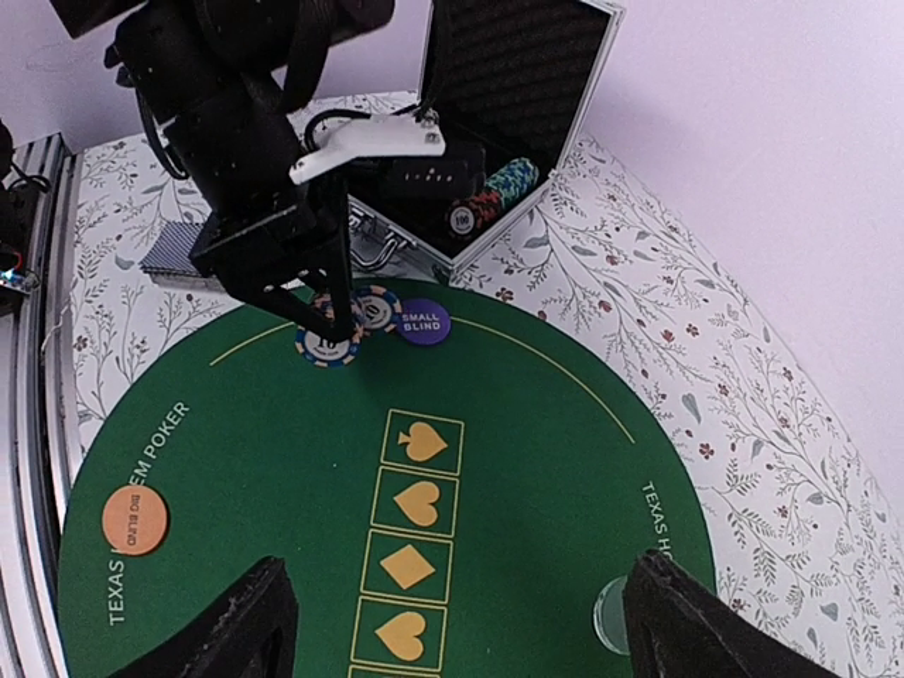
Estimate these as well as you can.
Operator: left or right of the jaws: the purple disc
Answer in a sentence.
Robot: Relative to the end effector, the purple disc falls on the left.
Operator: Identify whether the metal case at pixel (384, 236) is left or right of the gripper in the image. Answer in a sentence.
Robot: Compared with the jaws, the metal case is off to the left.
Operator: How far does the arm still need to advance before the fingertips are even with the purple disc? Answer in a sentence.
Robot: The approach depth from the fingertips to the purple disc is about 0.296 meters.
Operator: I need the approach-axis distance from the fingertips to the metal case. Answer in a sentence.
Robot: The gripper's remaining advance to be level with the metal case is 0.366 meters.
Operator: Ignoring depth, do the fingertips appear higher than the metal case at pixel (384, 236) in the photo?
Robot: No.
